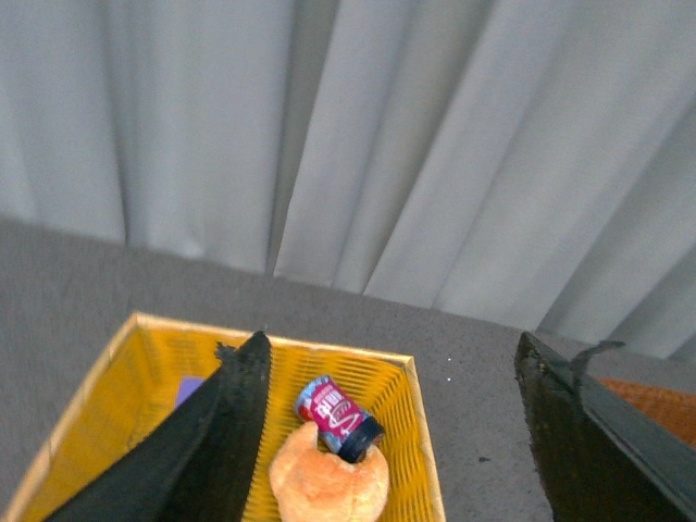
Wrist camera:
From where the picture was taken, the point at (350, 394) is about 45cm away.
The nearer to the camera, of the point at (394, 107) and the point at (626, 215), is the point at (394, 107).
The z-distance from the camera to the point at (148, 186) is 53cm.
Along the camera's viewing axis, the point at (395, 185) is 50cm out.
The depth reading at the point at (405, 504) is 35cm.
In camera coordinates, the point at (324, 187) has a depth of 48cm.
